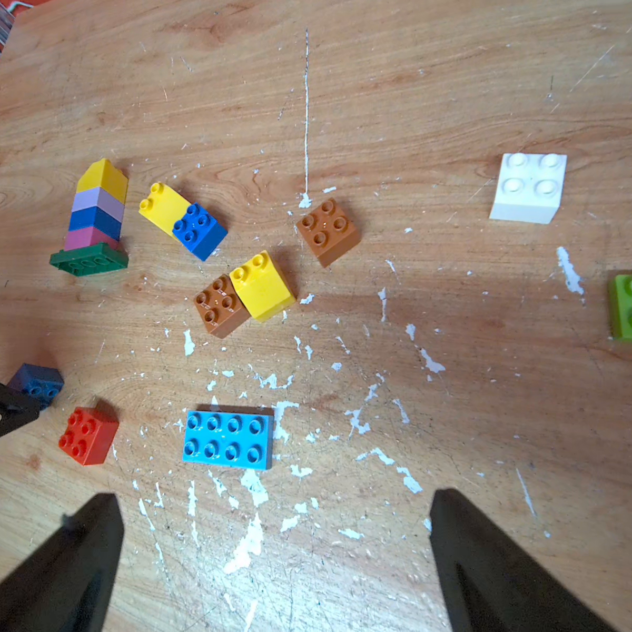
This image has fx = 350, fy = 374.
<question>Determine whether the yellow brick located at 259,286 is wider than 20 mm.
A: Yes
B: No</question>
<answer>A</answer>
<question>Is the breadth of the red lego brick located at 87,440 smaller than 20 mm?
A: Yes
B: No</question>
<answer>B</answer>
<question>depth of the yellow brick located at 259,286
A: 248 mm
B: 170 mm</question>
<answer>A</answer>
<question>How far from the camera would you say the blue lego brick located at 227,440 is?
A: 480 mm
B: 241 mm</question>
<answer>B</answer>
